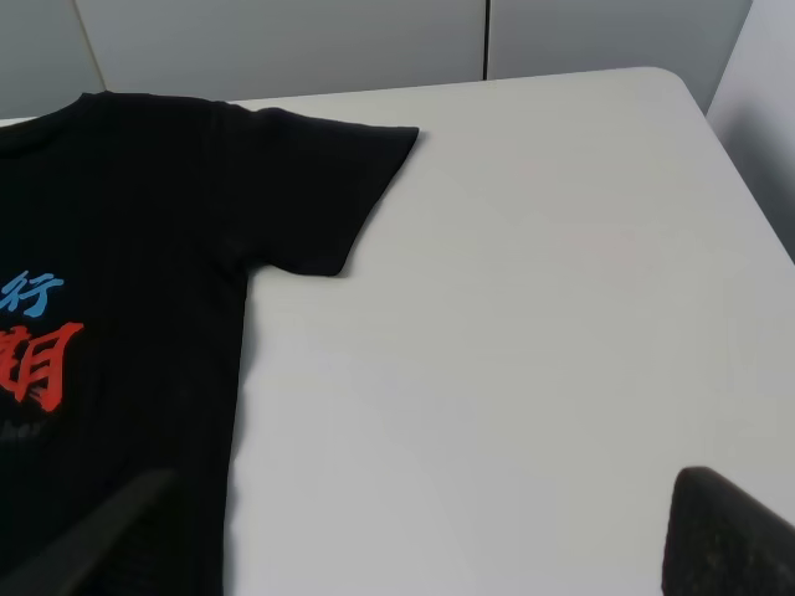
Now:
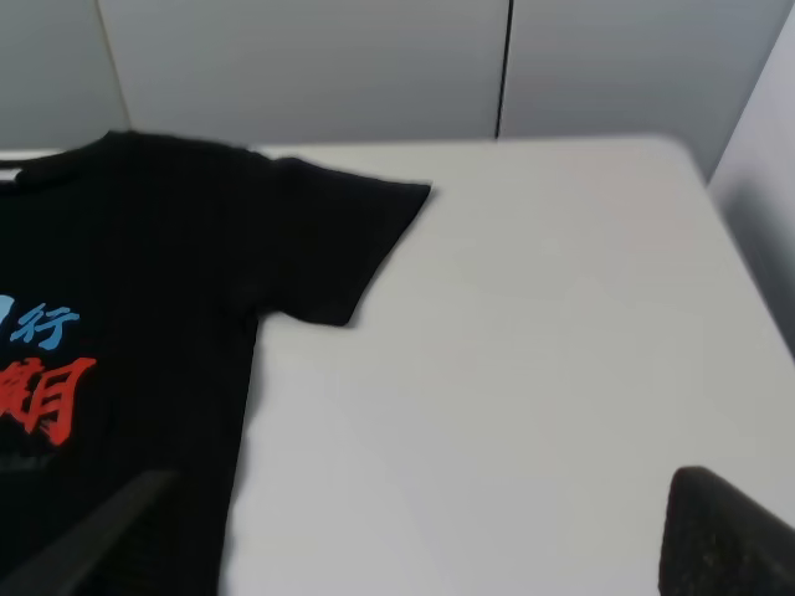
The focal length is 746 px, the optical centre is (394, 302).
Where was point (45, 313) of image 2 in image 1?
[28, 281]
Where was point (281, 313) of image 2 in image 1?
[271, 266]
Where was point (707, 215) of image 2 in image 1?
[704, 143]
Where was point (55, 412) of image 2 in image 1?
[44, 379]
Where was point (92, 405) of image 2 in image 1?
[82, 370]
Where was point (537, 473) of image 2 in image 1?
[541, 412]
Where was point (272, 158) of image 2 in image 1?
[253, 109]
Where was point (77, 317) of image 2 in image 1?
[62, 282]
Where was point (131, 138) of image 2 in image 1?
[105, 99]
